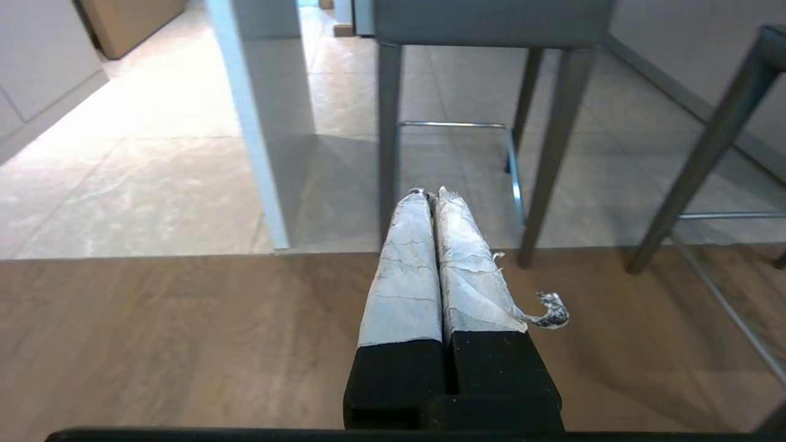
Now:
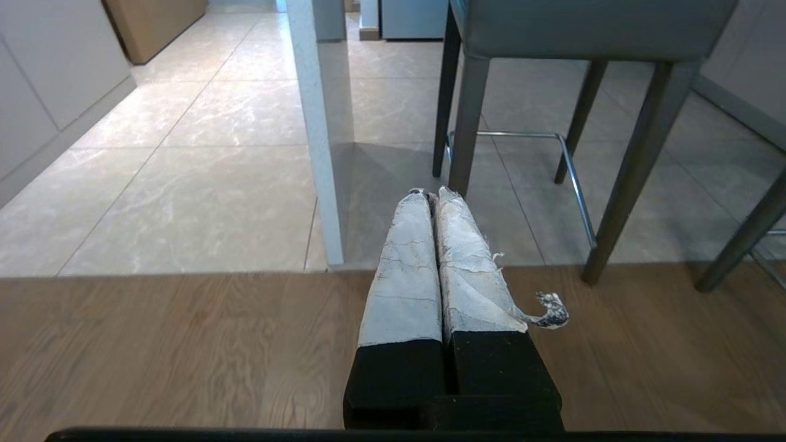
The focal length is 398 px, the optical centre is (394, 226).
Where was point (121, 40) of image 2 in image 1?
[94, 37]
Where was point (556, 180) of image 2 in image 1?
[507, 170]
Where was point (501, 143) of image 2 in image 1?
[458, 134]
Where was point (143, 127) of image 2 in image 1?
[111, 120]
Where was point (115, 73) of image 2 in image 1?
[83, 68]
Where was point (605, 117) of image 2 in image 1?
hidden
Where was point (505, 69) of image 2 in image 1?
[472, 65]
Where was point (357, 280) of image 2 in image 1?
[301, 263]
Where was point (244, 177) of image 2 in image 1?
[203, 167]
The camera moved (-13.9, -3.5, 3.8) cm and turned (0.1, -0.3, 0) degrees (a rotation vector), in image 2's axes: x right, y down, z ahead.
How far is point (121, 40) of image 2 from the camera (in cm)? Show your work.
Match in image 1: (94, 37)
Lens distortion: small
With the camera's turn undone = (94, 37) rotated by (-0.1, 0.3, 0) degrees = (98, 39)
Disparity in x = 98 − 121 = -23 px
Pixels from centre = 98 − 394 = -296 px
Depth = (focal length × move right − pixels from centre × move ahead) / disparity = (398 × (-13.9) − (-296) × 3.8) / (-23) = (-5532.2 − (-1124.8)) / (-23) = -4407.4 / (-23) = 191.6 cm
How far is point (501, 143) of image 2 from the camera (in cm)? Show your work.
Match in image 1: (458, 134)
Lens distortion: small
With the camera's turn undone = (458, 134) rotated by (-0.1, 0.3, 0) degrees = (460, 135)
Disparity in x = 460 − 501 = -41 px
Pixels from centre = 460 − 394 = 66 px
Depth = (focal length × move right − pixels from centre × move ahead) / disparity = (398 × (-13.9) − 66 × 3.8) / (-41) = (-5532.2 − 250.8) / (-41) = -5783 / (-41) = 141.0 cm
